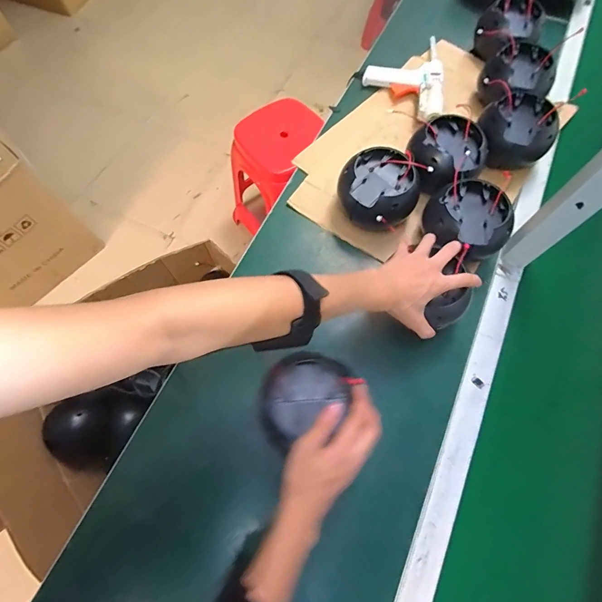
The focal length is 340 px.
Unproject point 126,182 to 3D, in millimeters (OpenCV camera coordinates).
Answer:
(-787, -536, 1553)

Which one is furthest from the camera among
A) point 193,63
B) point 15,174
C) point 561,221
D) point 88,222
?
point 193,63

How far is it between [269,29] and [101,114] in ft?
3.345

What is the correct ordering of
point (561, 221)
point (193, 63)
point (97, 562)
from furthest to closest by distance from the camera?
1. point (193, 63)
2. point (561, 221)
3. point (97, 562)

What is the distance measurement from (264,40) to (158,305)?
216.2 cm

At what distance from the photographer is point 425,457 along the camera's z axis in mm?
477

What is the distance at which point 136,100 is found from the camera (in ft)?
5.673

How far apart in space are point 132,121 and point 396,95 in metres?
1.472

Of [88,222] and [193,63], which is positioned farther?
[193,63]

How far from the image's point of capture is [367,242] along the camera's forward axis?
1.957ft

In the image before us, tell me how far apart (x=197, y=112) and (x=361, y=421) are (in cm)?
179.2

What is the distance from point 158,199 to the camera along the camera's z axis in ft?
5.002

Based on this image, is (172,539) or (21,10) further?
(21,10)

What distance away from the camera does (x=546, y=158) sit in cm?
66.1

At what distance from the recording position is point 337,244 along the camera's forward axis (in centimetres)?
60.1

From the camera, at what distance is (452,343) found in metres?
0.536

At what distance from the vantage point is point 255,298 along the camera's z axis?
302mm

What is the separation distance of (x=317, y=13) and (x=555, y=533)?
2.486 metres

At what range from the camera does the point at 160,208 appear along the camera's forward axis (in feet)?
4.945

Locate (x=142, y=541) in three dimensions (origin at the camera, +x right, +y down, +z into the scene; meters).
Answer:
(-0.203, 0.307, 0.441)

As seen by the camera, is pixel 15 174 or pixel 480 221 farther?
pixel 15 174

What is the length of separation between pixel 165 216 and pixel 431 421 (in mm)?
1373

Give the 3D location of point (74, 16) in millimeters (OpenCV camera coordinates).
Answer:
(-1300, -1635, 1980)
